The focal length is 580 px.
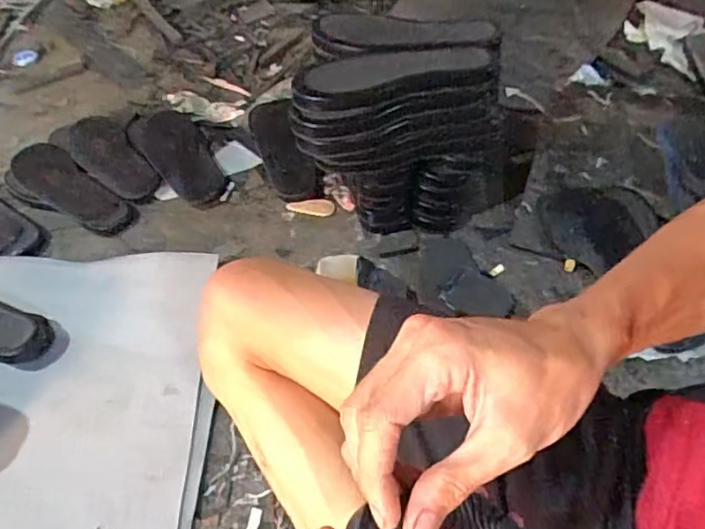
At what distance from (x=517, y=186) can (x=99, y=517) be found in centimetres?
73.0

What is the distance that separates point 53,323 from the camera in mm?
731

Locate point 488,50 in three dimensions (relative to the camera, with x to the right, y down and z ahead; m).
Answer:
(0.168, -0.266, 0.787)

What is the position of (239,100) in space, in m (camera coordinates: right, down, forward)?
(-0.215, -0.301, 1.106)

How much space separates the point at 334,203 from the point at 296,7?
1.945 ft

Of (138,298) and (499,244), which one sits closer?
(138,298)

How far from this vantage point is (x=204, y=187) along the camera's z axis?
92.6 cm

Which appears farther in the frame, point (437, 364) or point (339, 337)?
point (339, 337)

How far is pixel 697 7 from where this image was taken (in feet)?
4.029

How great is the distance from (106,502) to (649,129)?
0.892 metres

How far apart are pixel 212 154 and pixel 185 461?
1.803 feet

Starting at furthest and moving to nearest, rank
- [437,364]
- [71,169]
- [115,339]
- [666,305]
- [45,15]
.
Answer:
[45,15] → [71,169] → [115,339] → [666,305] → [437,364]

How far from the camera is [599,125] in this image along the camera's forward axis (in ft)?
3.051

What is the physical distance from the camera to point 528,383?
275mm

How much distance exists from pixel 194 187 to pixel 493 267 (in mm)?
474

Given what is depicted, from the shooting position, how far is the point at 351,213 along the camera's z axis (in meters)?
0.892

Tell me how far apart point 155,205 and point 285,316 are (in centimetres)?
48.3

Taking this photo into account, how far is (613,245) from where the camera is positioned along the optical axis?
2.712ft

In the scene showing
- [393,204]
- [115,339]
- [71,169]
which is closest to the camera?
[115,339]

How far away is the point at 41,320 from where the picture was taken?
2.321 ft

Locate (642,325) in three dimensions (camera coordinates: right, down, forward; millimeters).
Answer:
(162, 36, 342)

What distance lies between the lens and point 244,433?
520mm

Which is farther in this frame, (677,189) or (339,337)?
(677,189)
